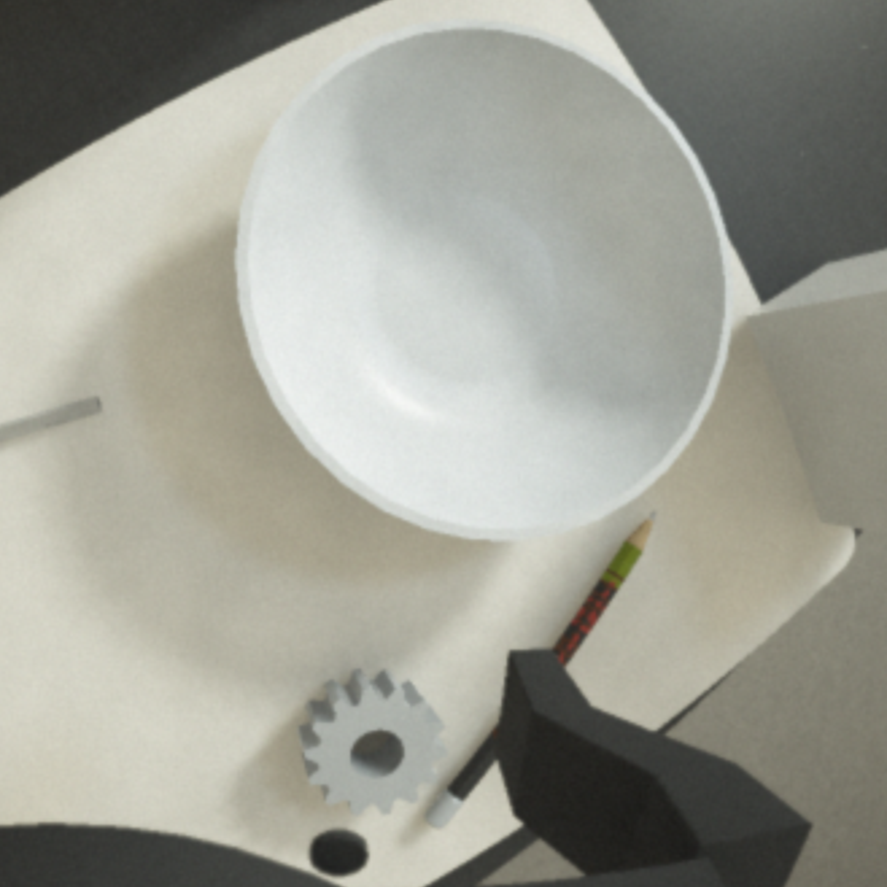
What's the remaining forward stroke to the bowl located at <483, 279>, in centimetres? about 13.7 cm
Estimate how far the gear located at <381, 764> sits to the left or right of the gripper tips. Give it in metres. 0.032 m to the right
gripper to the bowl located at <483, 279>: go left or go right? right
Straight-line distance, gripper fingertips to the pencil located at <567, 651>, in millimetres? about 154 mm
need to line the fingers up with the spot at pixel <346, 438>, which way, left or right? right
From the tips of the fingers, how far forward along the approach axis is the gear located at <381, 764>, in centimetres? about 9.0 cm
